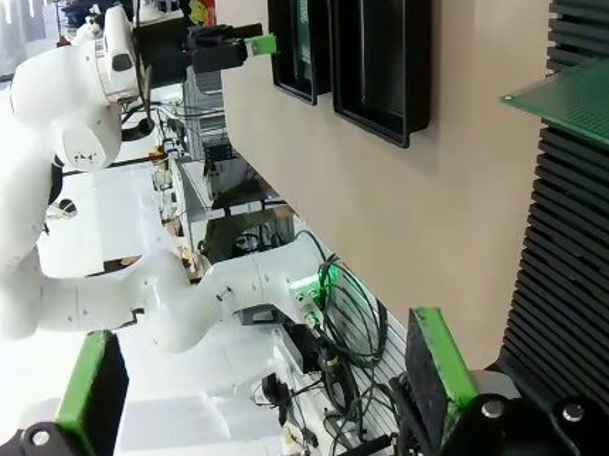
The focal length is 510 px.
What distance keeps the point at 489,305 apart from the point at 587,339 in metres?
0.119

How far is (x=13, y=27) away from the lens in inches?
216.16

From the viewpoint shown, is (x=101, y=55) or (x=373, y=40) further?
(x=101, y=55)

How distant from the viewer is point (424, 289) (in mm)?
474

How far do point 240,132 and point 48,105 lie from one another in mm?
481

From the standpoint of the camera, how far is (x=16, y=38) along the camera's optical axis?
564.8 cm

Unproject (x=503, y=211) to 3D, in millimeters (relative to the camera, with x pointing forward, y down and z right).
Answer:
(348, -10, 142)

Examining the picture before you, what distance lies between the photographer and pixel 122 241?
250.7 cm

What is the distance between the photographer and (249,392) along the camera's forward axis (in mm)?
1360

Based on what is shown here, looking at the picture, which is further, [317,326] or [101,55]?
[317,326]

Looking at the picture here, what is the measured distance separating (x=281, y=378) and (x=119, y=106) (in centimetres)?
95.8

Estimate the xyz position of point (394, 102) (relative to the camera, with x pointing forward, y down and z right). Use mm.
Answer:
(449, -112, 82)

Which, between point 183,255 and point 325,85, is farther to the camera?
point 183,255

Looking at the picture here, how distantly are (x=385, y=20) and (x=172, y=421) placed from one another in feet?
3.576

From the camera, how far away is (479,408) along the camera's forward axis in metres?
0.094

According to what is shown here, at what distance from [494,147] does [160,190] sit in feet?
8.550

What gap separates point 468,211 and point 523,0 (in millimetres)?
169

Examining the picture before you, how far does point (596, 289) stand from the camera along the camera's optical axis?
25.5 cm

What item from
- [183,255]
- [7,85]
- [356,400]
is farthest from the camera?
[7,85]

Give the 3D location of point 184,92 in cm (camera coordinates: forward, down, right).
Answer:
(241.6, -66.2, -58.9)

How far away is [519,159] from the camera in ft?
1.051

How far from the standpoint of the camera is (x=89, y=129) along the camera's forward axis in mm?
581

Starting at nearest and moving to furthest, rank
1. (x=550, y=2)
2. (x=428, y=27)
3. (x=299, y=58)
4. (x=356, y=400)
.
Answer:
1. (x=550, y=2)
2. (x=428, y=27)
3. (x=299, y=58)
4. (x=356, y=400)
